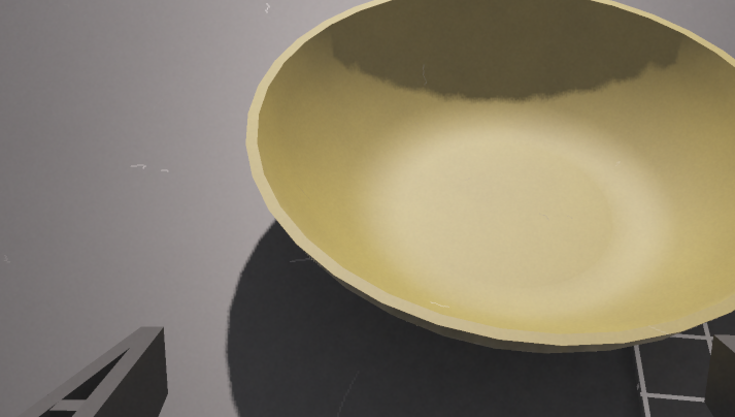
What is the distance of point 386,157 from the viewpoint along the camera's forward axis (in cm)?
26.3

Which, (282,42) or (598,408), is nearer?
(598,408)

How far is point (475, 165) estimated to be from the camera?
26.3cm

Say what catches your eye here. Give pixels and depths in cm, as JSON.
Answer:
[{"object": "bowl", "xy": [530, 166], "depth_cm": 26.3}]

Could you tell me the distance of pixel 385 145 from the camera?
265 millimetres

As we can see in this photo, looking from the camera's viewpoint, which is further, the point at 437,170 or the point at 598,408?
the point at 437,170

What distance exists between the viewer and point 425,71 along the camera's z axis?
0.278 meters

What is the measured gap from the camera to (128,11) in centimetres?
33.9

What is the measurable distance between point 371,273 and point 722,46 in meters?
0.195

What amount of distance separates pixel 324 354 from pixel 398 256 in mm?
37

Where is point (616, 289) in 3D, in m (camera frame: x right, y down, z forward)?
(0.069, 0.022, 0.225)

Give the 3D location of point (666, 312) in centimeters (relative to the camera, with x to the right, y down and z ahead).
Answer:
(7.4, 2.6, 20.1)

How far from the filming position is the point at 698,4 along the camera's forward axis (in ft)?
1.145

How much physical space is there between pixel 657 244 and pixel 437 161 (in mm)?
72

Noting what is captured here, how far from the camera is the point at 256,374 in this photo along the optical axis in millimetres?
212

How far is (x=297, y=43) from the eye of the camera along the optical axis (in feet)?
0.825

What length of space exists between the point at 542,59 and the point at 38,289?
17.7 centimetres
